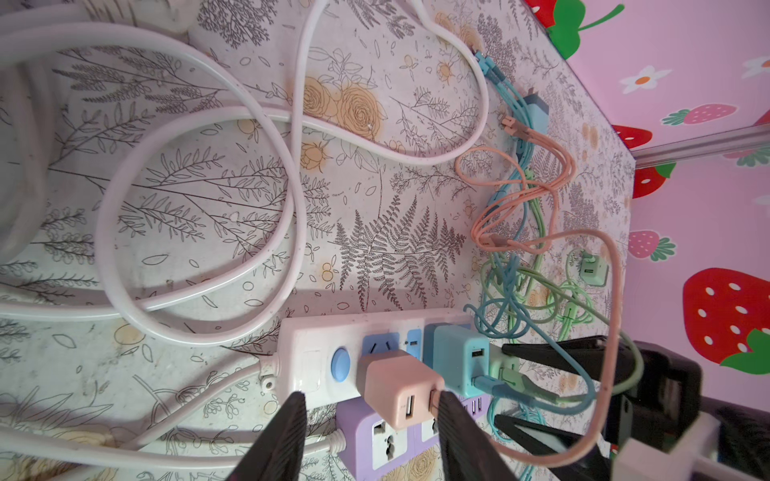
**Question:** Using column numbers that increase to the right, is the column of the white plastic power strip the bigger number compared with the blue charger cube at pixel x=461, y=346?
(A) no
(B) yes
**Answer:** (A)

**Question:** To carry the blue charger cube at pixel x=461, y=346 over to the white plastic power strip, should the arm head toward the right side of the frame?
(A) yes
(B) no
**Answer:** (B)

